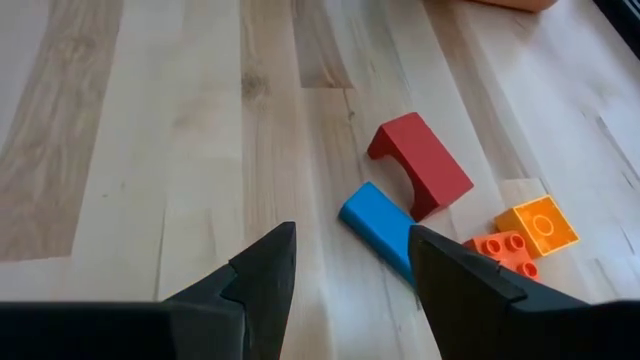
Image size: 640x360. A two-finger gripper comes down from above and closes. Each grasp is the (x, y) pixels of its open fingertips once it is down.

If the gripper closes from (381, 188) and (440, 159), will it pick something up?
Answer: Yes

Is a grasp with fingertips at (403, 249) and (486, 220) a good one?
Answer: No

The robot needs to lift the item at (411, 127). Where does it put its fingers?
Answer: [[371, 122], [464, 223]]

